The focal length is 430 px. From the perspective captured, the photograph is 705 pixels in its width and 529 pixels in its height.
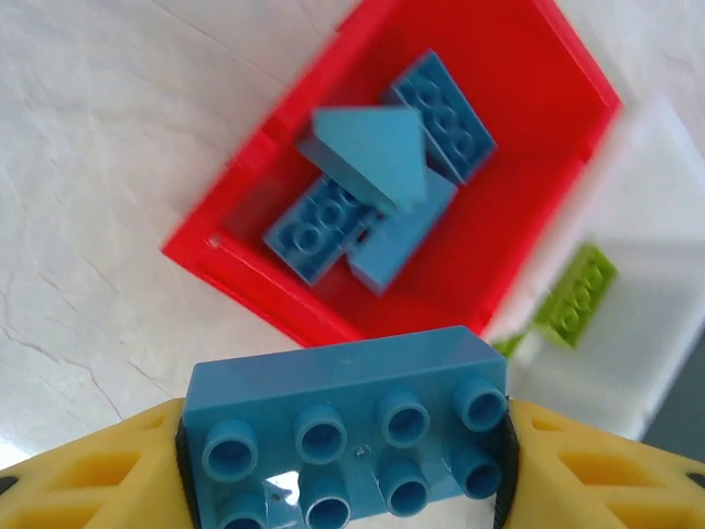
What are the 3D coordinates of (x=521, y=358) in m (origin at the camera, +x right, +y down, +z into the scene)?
(0.120, 0.064, 0.295)

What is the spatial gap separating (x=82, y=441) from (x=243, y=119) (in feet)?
0.56

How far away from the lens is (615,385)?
0.808ft

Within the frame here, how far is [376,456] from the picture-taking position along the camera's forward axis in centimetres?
8.4

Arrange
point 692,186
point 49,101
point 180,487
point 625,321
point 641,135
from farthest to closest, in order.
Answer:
point 625,321
point 692,186
point 641,135
point 49,101
point 180,487

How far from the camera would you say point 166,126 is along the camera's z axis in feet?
0.65

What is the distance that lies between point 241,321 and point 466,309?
0.363ft

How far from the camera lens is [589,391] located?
0.26 meters

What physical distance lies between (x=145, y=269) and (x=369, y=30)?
14.1 centimetres

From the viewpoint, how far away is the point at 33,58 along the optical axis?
0.576 feet

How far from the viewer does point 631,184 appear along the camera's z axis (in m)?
0.26

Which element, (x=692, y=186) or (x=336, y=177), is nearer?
(x=336, y=177)

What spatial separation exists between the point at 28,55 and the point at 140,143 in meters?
0.05

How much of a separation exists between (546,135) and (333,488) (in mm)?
199

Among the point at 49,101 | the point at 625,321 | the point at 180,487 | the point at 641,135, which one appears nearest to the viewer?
the point at 180,487

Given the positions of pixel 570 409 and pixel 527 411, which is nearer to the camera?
pixel 527 411

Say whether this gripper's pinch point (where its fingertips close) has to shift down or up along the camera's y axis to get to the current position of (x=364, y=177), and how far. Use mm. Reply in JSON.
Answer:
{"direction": "up", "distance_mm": 71}

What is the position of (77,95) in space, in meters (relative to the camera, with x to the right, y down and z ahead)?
(-0.115, -0.073, 0.183)

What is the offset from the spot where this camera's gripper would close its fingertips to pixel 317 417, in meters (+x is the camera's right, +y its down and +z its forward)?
(-0.006, -0.008, -0.016)

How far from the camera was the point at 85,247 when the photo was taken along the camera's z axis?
7.47 inches

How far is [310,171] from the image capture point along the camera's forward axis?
0.723ft

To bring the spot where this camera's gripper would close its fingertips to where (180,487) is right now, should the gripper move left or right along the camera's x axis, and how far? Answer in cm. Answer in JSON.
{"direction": "left", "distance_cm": 2.6}

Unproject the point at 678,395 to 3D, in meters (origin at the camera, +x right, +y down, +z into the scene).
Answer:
(0.220, 0.085, 0.283)

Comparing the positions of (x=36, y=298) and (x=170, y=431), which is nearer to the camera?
(x=170, y=431)

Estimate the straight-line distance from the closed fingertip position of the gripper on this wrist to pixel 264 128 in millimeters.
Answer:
95

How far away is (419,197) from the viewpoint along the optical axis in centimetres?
18.6

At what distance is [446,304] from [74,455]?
0.16 meters
